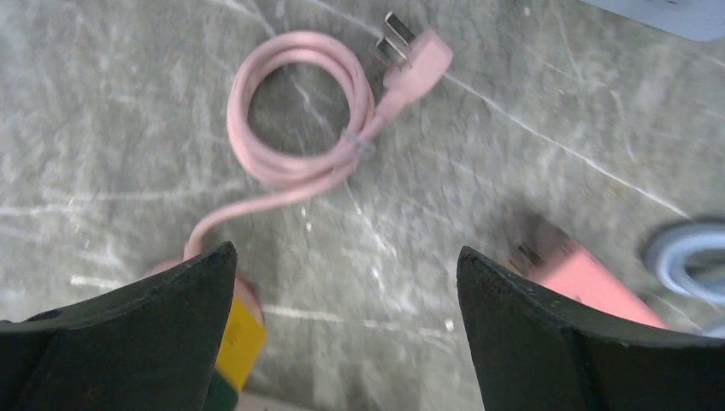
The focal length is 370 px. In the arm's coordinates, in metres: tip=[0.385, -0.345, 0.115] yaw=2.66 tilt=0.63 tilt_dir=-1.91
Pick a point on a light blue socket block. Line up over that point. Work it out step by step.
Light blue socket block: pixel (688, 17)
Where the gripper would land: (367, 197)
Gap right in the image ≈ 0.168 m
Gap up in the image ≈ 0.105 m
Image right, in the arm's axes = (cos(yaw), sin(yaw)) = (cos(2.66), sin(2.66)) = (-0.886, 0.463)
Image up, in the arm's axes = (-sin(yaw), cos(yaw)) = (-0.463, -0.886)
Move = gap right × image right + gap up × image up = 0.168 × (-0.886, 0.463) + 0.105 × (-0.463, -0.886) = (-0.197, -0.015) m
Goal = tip + move = (0.385, -0.345) + (-0.197, -0.015) = (0.188, -0.360) m
Length of the move = √((-0.197)² + (-0.015)²) = 0.198 m
Lined up before moving (within 0.02 m)? 0.198 ≥ 0.02, so no
